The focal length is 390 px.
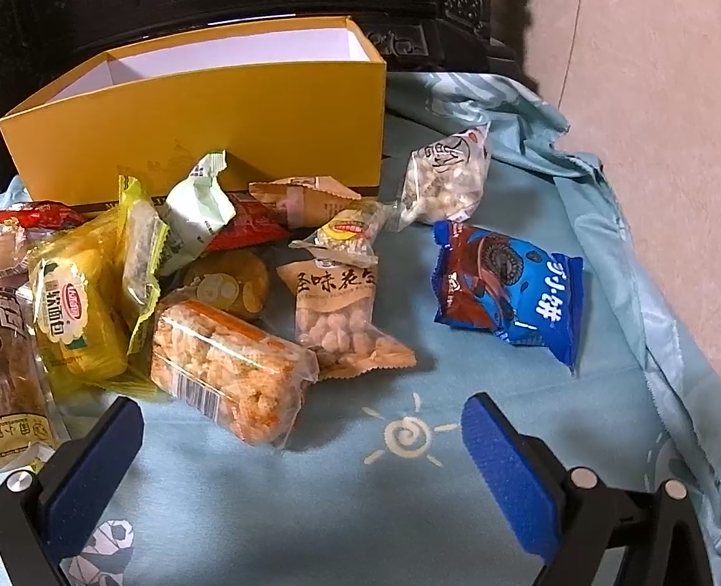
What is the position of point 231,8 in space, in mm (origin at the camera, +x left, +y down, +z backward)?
(161, -395, -401)

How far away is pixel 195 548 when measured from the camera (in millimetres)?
137

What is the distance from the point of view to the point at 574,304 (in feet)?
0.740

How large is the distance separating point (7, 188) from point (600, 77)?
715 millimetres

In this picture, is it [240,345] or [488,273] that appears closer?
[240,345]

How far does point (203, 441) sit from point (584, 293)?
0.906 feet

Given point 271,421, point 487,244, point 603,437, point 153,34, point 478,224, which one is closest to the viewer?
point 271,421

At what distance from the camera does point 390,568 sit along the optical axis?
14.1 centimetres

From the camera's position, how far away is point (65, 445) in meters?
0.067

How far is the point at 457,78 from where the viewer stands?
0.373 m

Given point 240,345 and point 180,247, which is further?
point 180,247

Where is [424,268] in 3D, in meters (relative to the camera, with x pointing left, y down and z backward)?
(-0.044, -0.017, -0.265)

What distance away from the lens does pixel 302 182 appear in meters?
0.229

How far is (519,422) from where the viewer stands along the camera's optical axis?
0.633 feet

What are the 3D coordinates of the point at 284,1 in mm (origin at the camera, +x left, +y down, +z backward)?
(88, -401, -410)

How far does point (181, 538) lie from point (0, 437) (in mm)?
100

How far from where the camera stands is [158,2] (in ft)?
1.199

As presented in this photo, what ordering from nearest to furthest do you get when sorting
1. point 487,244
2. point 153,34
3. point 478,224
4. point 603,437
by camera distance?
point 603,437, point 487,244, point 478,224, point 153,34

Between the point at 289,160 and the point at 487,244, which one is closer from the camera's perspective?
the point at 487,244

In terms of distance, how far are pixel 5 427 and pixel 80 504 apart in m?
0.114

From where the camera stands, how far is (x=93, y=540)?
12.6 centimetres

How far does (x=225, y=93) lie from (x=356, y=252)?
14.1cm

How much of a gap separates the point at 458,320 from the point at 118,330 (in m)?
0.193
